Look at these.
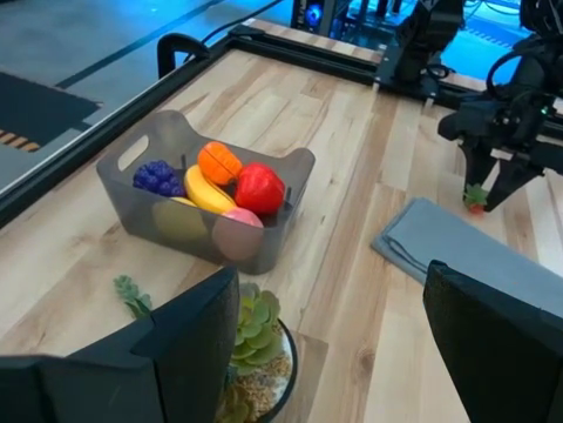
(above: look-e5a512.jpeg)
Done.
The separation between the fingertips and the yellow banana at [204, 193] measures 33.6 centimetres.
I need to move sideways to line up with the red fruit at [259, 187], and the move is 5.0 centimetres to the left.
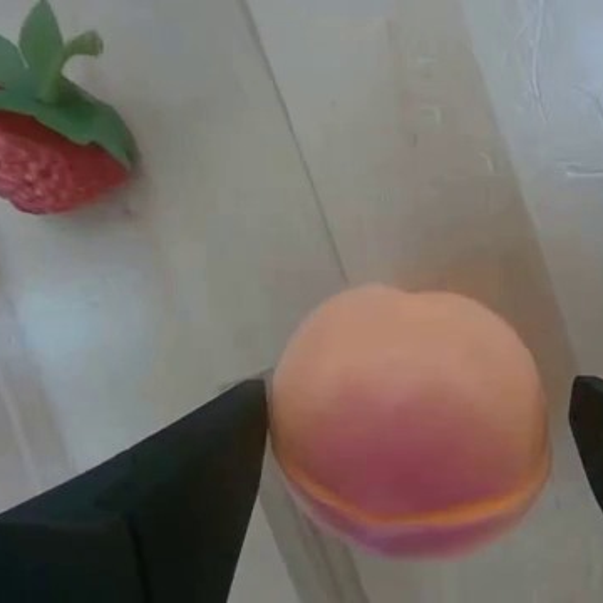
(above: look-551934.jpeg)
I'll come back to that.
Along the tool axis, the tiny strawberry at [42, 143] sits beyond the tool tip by 2.1 centimetres.
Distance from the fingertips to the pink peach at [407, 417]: 2.0 centimetres.
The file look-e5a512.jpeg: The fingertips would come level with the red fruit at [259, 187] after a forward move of 31.5 centimetres.
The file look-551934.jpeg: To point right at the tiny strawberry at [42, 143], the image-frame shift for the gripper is up.
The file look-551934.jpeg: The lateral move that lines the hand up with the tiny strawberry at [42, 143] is 7.9 centimetres to the left.
